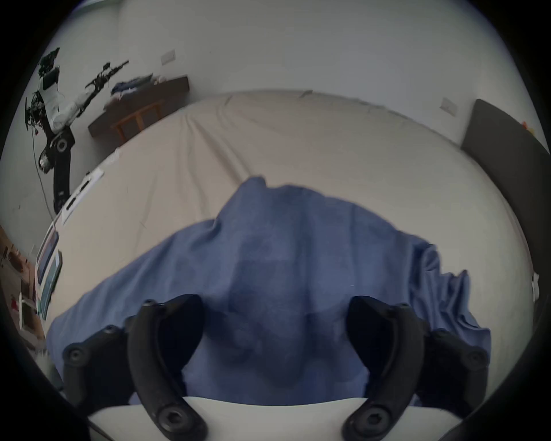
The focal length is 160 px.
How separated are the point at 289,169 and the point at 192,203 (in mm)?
145

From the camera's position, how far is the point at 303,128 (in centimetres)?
35.1

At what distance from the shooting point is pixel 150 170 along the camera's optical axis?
26.6 cm

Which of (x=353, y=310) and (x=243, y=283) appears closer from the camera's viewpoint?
(x=353, y=310)

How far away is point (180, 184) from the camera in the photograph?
225 millimetres

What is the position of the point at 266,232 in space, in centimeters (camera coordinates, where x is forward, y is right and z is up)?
(15.5, -0.9, -1.1)

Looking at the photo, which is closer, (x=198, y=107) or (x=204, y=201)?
(x=204, y=201)

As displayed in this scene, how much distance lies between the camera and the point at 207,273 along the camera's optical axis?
5.43 inches

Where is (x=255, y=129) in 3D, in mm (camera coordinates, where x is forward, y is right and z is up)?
(353, -49, 223)

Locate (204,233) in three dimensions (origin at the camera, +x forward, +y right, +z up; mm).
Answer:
(161, -74, -13)

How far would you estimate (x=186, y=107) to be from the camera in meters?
0.691

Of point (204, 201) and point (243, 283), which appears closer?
point (243, 283)

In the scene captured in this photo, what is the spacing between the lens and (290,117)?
1.373 feet

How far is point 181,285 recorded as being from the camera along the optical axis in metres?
0.132

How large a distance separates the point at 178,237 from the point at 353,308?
0.187 metres

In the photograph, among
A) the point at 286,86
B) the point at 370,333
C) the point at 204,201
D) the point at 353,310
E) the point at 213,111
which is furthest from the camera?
the point at 286,86

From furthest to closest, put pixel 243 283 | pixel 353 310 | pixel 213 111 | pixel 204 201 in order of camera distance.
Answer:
1. pixel 213 111
2. pixel 204 201
3. pixel 243 283
4. pixel 353 310

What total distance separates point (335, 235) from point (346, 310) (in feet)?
0.246

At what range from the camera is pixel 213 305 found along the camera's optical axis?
0.119 m

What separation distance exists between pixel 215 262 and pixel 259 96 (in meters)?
0.867

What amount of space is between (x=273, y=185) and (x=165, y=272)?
0.550 ft

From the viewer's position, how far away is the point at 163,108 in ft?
2.885

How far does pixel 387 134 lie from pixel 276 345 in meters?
0.568
